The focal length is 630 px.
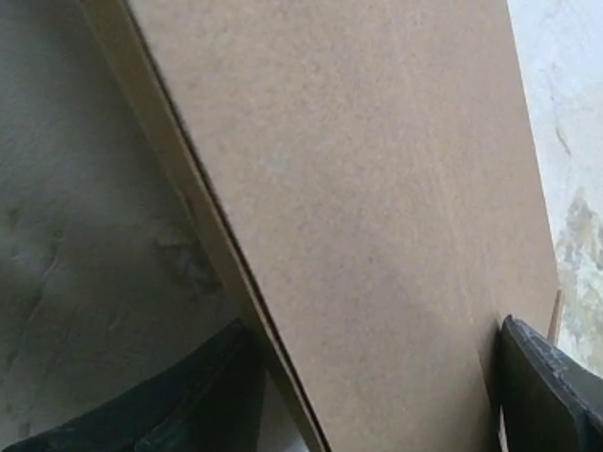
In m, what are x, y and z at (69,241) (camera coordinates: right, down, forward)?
(-0.053, 0.004, 0.154)

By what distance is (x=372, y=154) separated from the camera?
11.0 cm

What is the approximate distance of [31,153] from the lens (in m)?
0.152

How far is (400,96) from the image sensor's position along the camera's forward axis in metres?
0.121

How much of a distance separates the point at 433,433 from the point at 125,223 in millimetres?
91

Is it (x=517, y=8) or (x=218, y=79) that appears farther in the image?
(x=517, y=8)

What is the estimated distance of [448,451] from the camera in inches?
4.74

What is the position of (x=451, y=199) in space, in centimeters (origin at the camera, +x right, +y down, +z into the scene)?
(3.3, -0.6, 13.5)

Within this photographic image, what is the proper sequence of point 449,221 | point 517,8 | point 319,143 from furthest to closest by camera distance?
point 517,8
point 449,221
point 319,143

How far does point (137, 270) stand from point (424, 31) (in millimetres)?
89

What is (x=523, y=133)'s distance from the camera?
18.5 centimetres

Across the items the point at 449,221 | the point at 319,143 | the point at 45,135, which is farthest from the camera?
the point at 45,135

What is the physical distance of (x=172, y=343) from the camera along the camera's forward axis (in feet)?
0.542

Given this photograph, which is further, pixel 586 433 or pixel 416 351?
pixel 416 351

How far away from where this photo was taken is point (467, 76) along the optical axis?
151mm

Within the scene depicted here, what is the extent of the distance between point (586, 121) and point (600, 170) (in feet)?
0.097

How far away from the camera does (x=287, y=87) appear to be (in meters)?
0.094

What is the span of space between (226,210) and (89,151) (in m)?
0.090

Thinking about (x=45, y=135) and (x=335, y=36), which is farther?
(x=45, y=135)

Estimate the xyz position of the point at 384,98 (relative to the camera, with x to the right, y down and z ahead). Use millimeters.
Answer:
(15, -23, 115)

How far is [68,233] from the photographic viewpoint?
0.504ft
